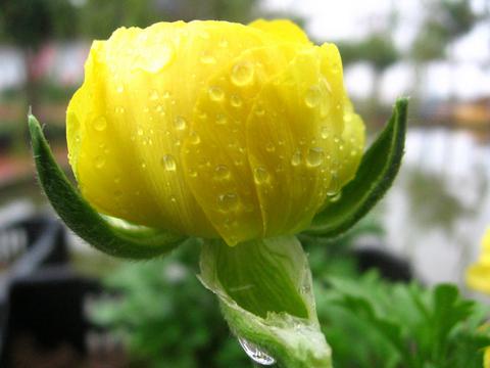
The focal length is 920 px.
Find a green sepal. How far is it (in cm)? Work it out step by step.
Location: (92, 219)
Edges: (29, 129), (155, 256)
Size in the image = √((155 − 29)² + (256 − 129)²) = 179 px
Physical size ≈ 2.8 cm
Depth = focal length × physical size ÷ size in the image = 920 × 2.8 ÷ 179 = 14.4 cm
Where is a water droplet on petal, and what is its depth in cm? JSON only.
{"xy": [156, 58], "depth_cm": 13.6}
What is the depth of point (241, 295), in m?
0.143
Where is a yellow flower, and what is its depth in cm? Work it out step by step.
Location: (213, 129)
Edges: (66, 123), (362, 131)
Size in the image = √((362 − 66)² + (131 − 123)²) = 296 px
Physical size ≈ 4.4 cm
Depth = focal length × physical size ÷ size in the image = 920 × 4.4 ÷ 296 = 13.7 cm
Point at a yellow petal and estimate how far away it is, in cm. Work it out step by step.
Location: (231, 142)
Edges: (218, 232), (243, 52)
Size in the image = √((243 − 218)² + (232 − 52)²) = 182 px
Physical size ≈ 2.7 cm
Depth = focal length × physical size ÷ size in the image = 920 × 2.7 ÷ 182 = 13.6 cm
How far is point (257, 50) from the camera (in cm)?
13.4
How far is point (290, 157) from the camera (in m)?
0.138
